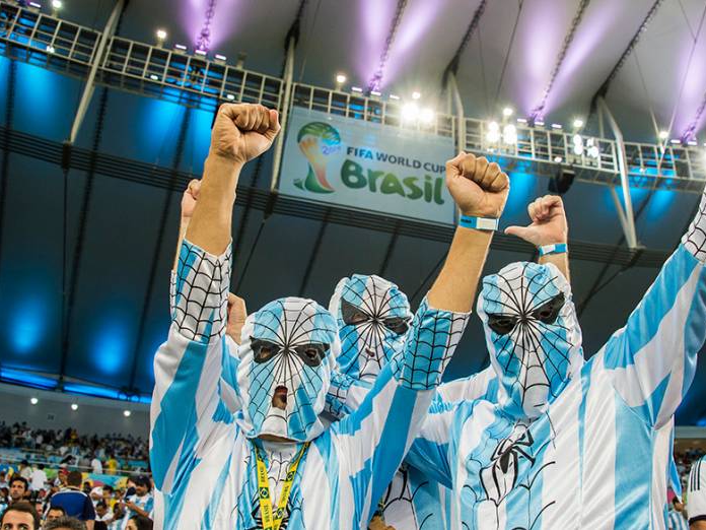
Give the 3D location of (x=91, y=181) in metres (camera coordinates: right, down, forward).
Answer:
(-6.39, -2.05, 16.26)

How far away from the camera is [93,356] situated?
20.1 metres

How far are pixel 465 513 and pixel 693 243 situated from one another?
1.13 metres

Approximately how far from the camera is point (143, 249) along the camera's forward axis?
17711mm

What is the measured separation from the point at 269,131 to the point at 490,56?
55.0ft

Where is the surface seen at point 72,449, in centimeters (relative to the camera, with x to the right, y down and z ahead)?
(-846, 556, 2007)

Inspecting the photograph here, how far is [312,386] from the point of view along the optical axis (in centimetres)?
224

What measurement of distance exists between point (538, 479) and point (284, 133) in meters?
12.5

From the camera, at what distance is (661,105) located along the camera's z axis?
1811cm

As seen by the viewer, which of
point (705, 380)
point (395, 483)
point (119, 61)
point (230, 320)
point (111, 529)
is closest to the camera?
point (395, 483)

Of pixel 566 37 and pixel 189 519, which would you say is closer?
pixel 189 519

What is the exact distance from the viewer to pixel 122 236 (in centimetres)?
1740

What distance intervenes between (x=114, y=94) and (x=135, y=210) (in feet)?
9.48

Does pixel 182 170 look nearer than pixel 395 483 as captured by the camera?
No

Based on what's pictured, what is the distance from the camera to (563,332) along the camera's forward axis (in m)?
2.20

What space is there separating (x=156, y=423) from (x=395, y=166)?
12331 mm

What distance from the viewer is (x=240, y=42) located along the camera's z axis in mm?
17009

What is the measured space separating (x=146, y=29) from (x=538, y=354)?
16.8 m

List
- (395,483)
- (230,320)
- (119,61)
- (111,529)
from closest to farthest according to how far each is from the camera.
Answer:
1. (395,483)
2. (230,320)
3. (111,529)
4. (119,61)

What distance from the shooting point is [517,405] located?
7.27ft

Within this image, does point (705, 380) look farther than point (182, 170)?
Yes

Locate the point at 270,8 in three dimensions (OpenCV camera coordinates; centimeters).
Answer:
(-206, -638, 1642)

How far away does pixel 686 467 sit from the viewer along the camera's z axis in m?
20.0
